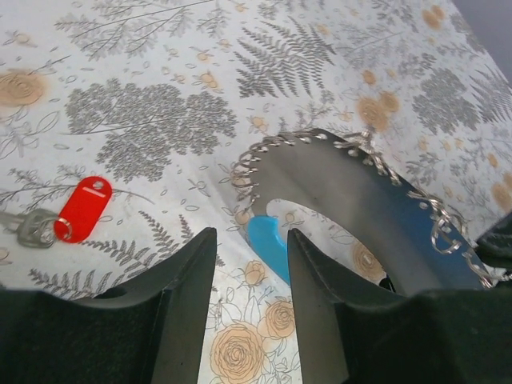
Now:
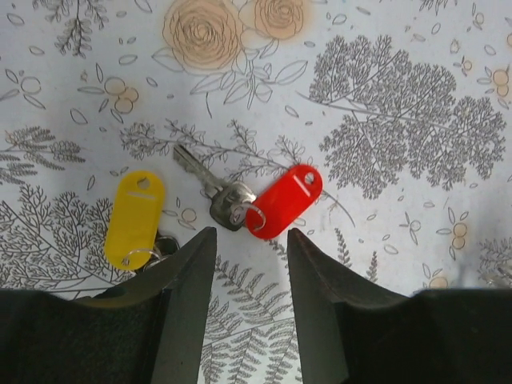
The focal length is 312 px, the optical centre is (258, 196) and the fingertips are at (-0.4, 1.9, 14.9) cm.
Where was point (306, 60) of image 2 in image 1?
[57, 110]
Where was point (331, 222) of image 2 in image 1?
[133, 208]
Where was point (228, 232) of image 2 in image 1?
[44, 250]
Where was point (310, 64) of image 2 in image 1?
[61, 112]
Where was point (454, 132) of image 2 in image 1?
[194, 117]
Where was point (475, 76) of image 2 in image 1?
[189, 82]
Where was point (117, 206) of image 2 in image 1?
out of view
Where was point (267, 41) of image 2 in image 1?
[17, 108]
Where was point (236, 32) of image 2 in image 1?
out of view
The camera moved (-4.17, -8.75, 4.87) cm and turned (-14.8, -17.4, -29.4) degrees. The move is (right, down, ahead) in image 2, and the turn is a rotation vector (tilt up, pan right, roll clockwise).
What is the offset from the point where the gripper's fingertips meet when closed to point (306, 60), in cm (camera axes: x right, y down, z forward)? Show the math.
In image 1: (57, 110)
Lens distortion: small
With the camera's turn undone = (57, 110) rotated by (14.8, 17.4, 29.4) degrees = (237, -37)
Parallax in y = -37 - 60 = -97 px
Pixels from centre = -37 - 196 = -233 px
Depth = (focal length * move down - pixels from centre * move ahead) / parallax = (312 * (-8.75) - (-233) * 4.87) / (-97) = (-2730 - (-1134.71)) / (-97) = -1595.29 / (-97) = 16.4 cm
Right of the camera = (x - centre x) * depth / focal length = (306 - 258) * 16.4 / 312 = 2.5 cm
Down from the camera = (y - centre y) * depth / focal length = (60 - 196) * 16.4 / 312 = -7.1 cm
From the fingertips = (right, down, depth) - fingertips = (2.5, -7.1, 16.4) - (-0.4, 1.9, 14.9) = (2.9, -9.0, 1.5) cm
Between the fingers? no
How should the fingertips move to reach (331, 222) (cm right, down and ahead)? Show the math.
In image 1: (133, 208)
Lens distortion: small
With the camera's turn undone = (133, 208) rotated by (14.8, 17.4, 29.4) degrees = (257, 92)
Parallax in y = 92 - 222 = -130 px
Pixels from centre = 92 - 196 = -104 px
Depth = (focal length * move down - pixels from centre * move ahead) / parallax = (312 * (-8.75) - (-104) * 4.87) / (-130) = (-2730 - (-506.48)) / (-130) = -2223.52 / (-130) = 17.1 cm
Right of the camera = (x - centre x) * depth / focal length = (331 - 258) * 17.1 / 312 = 4.0 cm
Down from the camera = (y - centre y) * depth / focal length = (222 - 196) * 17.1 / 312 = 1.4 cm
From the fingertips = (right, down, depth) - fingertips = (4.0, 1.4, 17.1) - (-0.4, 1.9, 14.9) = (4.4, -0.5, 2.2) cm
Between the fingers? no
